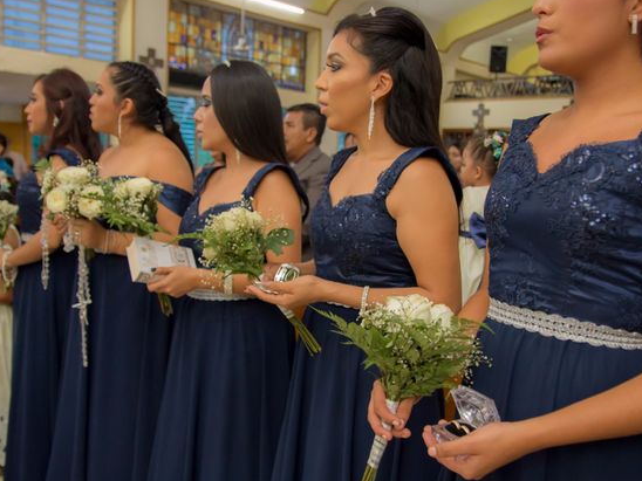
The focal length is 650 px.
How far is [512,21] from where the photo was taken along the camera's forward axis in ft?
43.2

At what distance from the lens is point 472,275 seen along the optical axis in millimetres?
3902

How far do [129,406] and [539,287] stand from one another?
188 cm

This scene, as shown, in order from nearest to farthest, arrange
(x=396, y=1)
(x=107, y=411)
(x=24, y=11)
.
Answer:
(x=107, y=411) < (x=24, y=11) < (x=396, y=1)

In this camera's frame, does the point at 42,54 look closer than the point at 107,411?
No

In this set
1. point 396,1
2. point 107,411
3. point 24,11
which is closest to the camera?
point 107,411

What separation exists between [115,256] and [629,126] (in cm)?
202

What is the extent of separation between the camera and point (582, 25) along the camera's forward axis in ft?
3.69

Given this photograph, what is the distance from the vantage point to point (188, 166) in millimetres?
2847

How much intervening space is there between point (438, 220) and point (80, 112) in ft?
7.06

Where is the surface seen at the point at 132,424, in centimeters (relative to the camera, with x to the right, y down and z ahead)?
(-74, 73, 256)

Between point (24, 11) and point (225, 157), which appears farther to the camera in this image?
point (24, 11)

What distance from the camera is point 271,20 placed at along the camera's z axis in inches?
421

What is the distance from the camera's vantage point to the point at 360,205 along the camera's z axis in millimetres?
1766

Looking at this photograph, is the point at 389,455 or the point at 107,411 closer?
the point at 389,455

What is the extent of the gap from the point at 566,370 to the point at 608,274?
19 centimetres

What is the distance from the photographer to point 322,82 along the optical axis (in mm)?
1915

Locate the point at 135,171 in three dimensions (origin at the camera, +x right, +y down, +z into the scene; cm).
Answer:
(-77, -29, 269)

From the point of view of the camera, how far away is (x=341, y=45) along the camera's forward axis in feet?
6.19

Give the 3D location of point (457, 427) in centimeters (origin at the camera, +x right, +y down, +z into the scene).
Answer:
(24, 32, 112)

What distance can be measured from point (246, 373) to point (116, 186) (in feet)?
2.72

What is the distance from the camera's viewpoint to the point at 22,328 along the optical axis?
2871 mm

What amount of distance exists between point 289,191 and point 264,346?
1.79 feet
